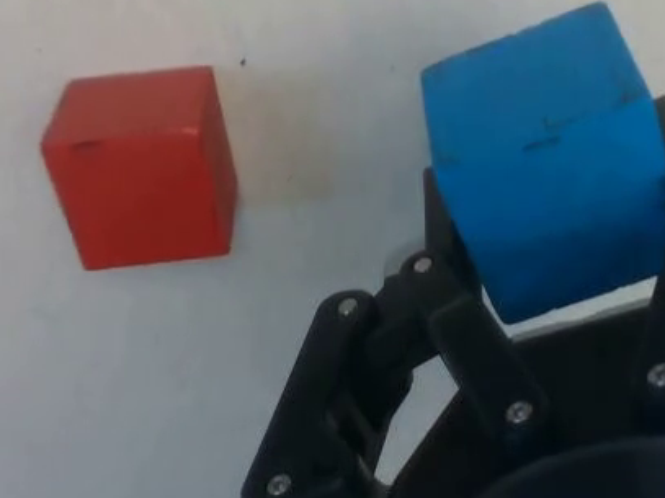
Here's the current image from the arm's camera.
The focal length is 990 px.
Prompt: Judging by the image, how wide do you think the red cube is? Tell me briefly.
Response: roughly 6.4 cm

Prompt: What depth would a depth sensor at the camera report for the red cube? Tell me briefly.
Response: Depth: 31.5 cm.

